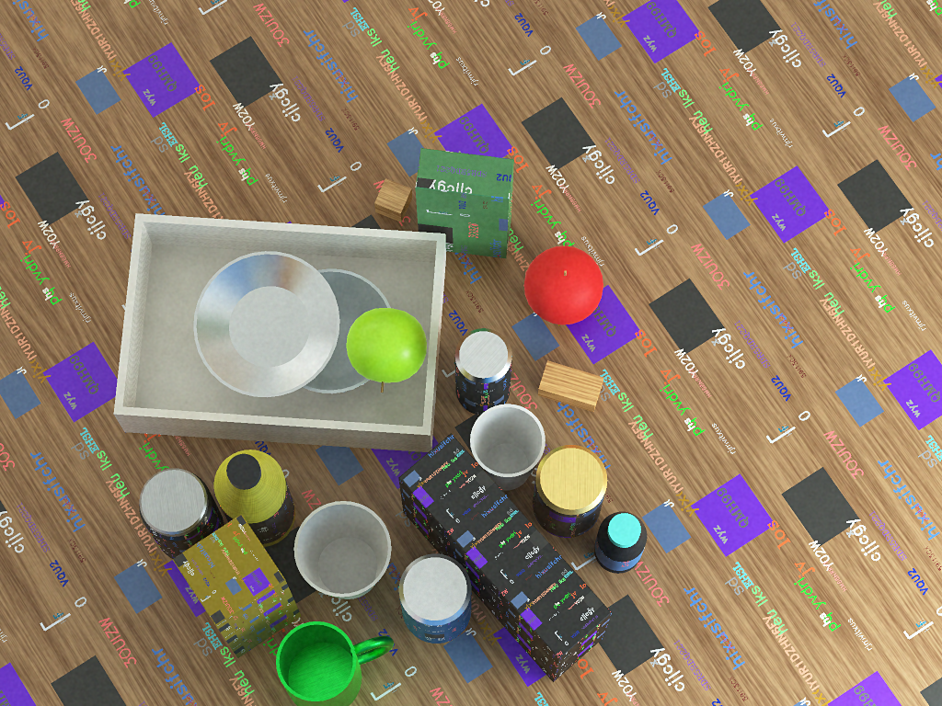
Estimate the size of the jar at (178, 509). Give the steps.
Physical size ≈ 7.3 cm
Edges: (155, 475), (199, 540)
Size in the image = sqrt((199 - 155)^2 + (540 - 475)^2) = 78 px
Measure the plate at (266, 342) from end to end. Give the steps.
Physical size ≈ 14.0 cm
Edges: (266, 251), (266, 396)
Size in the image = 396 - 251 = 145 px
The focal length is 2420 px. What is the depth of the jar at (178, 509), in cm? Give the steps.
Distance = focal length * physical size / size in the image = 2420 * 7.3 / 78 = 226.5 cm
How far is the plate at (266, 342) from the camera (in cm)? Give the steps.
Distance = focal length * physical size / size in the image = 2420 * 14.0 / 145 = 233.7 cm
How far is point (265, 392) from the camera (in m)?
2.302
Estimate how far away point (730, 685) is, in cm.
229.4
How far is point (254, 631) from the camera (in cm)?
223.0
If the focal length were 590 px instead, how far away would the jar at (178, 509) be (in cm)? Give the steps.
Distance = focal length * physical size / size in the image = 590 * 7.3 / 78 = 55.2 cm
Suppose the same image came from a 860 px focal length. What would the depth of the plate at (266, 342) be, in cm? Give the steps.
Distance = focal length * physical size / size in the image = 860 * 14.0 / 145 = 83.0 cm
